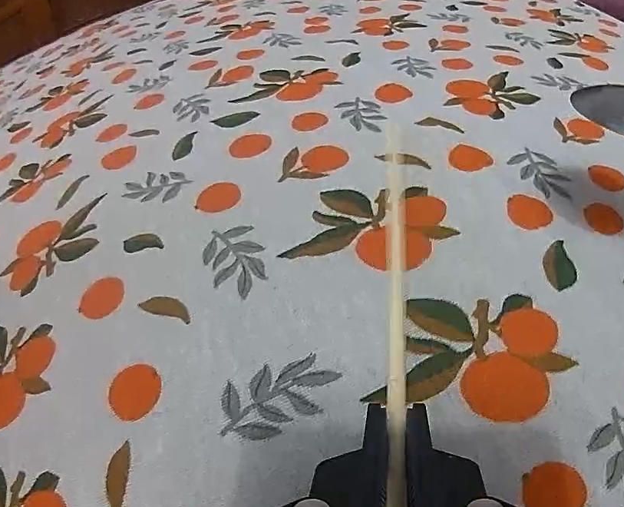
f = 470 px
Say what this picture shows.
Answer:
A gripper holds a thin, pale stick above a tablecloth with a pattern of orange fruit and leaves.
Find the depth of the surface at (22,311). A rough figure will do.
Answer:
181 mm.
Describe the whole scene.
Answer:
A black gripper at the bottom of the view holds a thin, pale stick that points away over a table. The table is covered with a whitish cloth printed with orange fruit and green, brown and grey leaves. Part of a grey, rounded object shows at the right edge.
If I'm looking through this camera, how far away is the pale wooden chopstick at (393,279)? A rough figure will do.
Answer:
164 mm.
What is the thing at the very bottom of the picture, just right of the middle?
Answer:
It is a black gripper with its two fingers closed together.
